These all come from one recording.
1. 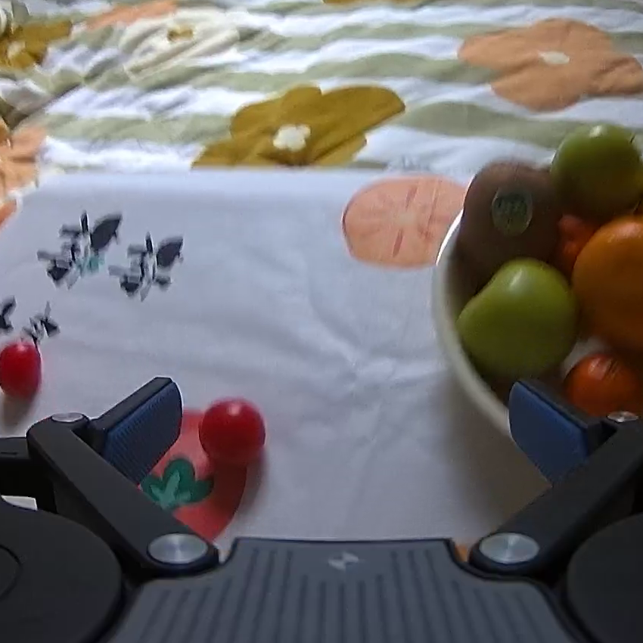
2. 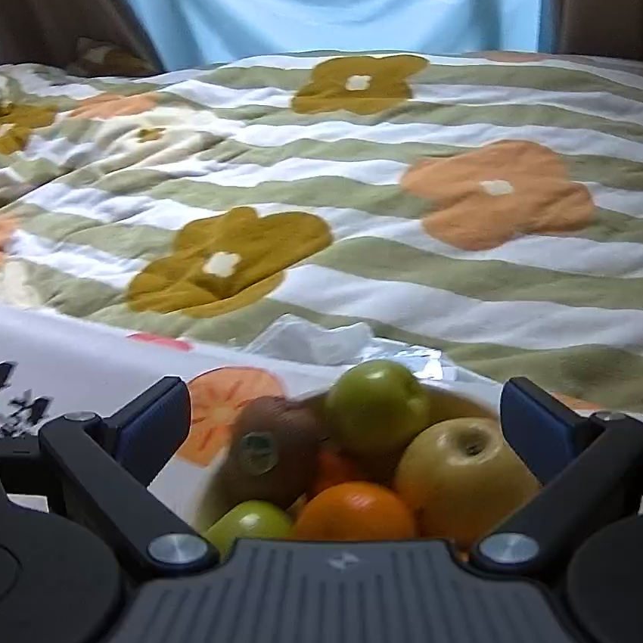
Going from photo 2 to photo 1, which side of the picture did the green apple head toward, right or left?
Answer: right
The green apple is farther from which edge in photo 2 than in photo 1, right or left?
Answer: right
